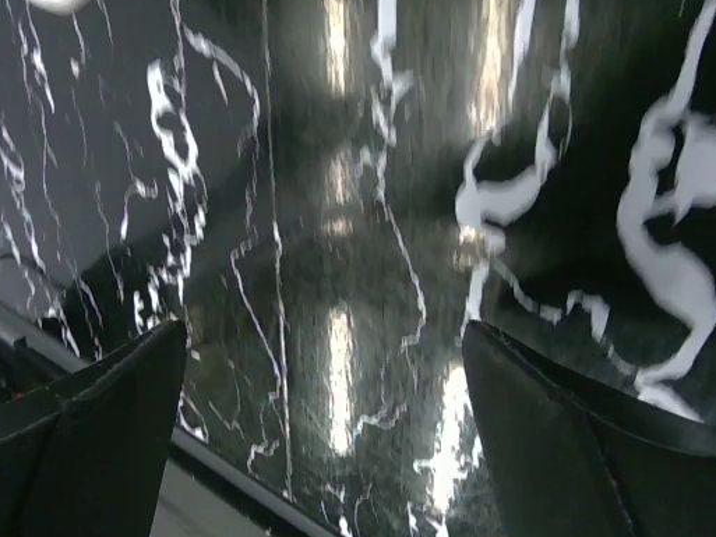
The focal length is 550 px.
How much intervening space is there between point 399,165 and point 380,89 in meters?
0.021

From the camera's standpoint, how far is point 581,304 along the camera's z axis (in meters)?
0.141

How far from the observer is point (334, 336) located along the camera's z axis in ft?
0.662

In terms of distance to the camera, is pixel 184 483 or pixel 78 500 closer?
pixel 78 500

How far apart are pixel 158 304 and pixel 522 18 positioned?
21.3 cm

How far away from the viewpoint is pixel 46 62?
0.237m

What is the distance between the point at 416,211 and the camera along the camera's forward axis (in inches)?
6.21

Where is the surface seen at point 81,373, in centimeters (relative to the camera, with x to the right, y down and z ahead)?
(-5.4, 2.0, 10.3)

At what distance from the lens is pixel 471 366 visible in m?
0.146

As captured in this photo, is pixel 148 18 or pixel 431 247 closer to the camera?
pixel 431 247

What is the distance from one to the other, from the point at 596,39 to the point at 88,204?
242 mm

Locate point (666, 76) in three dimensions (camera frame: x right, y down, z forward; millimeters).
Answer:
(61, -38, 111)

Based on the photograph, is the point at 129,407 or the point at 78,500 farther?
the point at 129,407

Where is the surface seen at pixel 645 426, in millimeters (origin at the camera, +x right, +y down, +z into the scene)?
(41, 23, 80)

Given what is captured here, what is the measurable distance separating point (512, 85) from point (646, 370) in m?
0.077

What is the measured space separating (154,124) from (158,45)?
1.26 inches

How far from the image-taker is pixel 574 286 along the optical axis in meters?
0.140

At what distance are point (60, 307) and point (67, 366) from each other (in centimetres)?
6.5

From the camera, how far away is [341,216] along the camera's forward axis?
175 mm

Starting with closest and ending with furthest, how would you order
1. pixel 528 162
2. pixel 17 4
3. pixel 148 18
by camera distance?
pixel 528 162, pixel 148 18, pixel 17 4

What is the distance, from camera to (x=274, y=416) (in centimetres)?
24.9

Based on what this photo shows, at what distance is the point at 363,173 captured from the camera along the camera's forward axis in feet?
0.535

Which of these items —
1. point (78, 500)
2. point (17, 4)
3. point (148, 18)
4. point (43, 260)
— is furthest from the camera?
point (43, 260)
